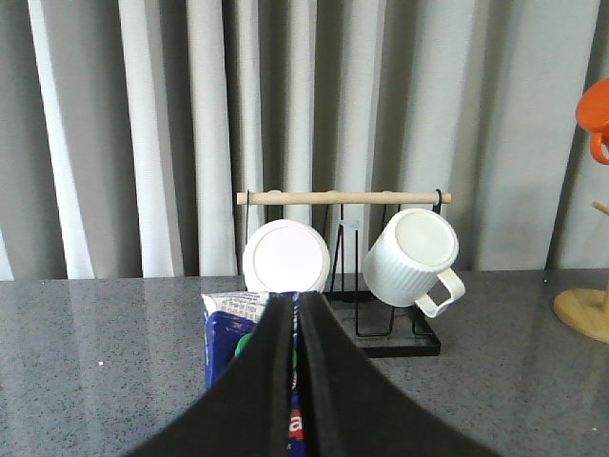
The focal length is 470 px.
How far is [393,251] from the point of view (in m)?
0.478

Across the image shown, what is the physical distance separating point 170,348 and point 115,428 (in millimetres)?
119

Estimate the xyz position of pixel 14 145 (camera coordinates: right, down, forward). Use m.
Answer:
(-0.391, -0.084, 0.634)

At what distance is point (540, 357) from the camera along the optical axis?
0.550m

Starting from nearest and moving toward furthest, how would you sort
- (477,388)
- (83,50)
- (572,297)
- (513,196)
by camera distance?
(477,388), (83,50), (572,297), (513,196)

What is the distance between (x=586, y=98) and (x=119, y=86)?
1.934ft

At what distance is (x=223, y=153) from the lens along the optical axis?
63.2 centimetres

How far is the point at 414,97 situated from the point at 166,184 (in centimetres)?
36.6

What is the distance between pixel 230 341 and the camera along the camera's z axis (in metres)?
0.236

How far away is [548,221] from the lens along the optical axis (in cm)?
73.0

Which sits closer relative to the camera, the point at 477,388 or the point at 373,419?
the point at 373,419

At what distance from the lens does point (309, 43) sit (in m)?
0.575

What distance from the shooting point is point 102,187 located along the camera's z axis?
2.145 ft

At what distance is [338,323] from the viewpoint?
9.7 cm

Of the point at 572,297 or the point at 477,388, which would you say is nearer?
the point at 477,388

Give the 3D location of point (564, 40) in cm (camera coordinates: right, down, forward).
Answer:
(34.9, -22.4, 63.2)

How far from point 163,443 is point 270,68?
59.6 centimetres

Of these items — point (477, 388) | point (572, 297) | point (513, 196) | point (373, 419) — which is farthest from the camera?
point (513, 196)

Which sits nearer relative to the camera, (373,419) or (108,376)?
(373,419)

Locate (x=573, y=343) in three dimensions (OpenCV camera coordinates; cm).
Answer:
(32.8, 16.6, 57.6)

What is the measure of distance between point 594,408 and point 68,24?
723 mm

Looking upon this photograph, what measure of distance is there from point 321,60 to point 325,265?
30.8 cm

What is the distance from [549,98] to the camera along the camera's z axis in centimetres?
65.7
